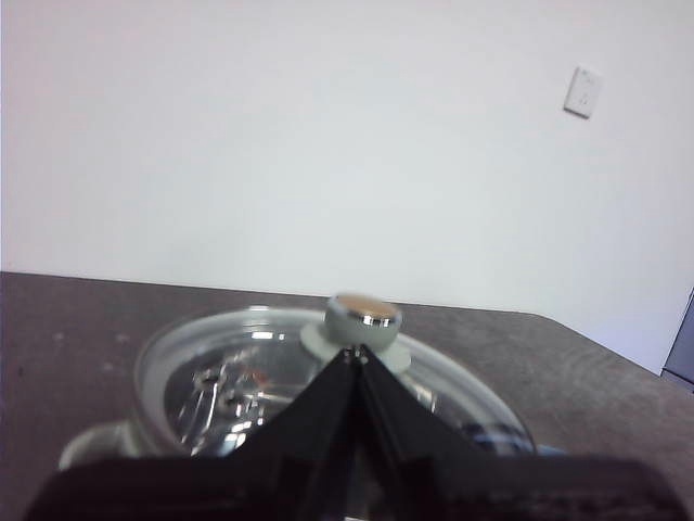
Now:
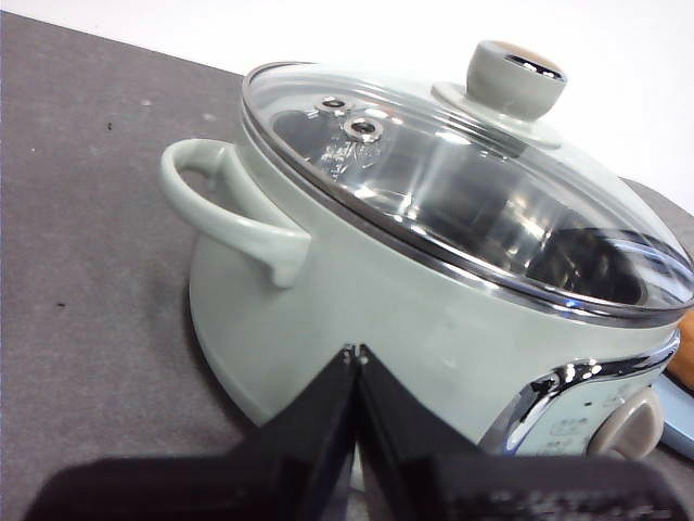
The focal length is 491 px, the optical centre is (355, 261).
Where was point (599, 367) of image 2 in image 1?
out of view
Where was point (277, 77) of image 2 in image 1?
[169, 345]
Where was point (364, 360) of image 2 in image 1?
on the gripper
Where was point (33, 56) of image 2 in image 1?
out of view
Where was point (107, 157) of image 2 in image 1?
[17, 408]
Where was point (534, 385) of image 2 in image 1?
out of view
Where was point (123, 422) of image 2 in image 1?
out of view
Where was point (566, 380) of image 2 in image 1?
out of view
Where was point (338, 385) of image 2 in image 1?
on the gripper
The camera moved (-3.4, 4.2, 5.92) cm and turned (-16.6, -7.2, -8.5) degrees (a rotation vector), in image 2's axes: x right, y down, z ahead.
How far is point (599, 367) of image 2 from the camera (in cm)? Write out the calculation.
Same point in image 1: out of view, so can't triangulate
Depth by eye ≈ 19.8 cm
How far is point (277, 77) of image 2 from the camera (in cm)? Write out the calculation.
Same point in image 1: (169, 345)
Lens distortion: small
Corrected for the turn = (169, 345) rotated by (16.6, 7.2, 8.5) degrees = (237, 179)
Disparity in y = 179 - 77 = 102 px
Pixels from centre = 179 - 261 = -82 px
Depth = (focal length × move down - pixels from centre × move ahead) / disparity = (491 × 4.2 - (-82) × 5.92) / 102 = (2062.2 - (-485.44)) / 102 = 2547.64 / 102 = 25.0 cm
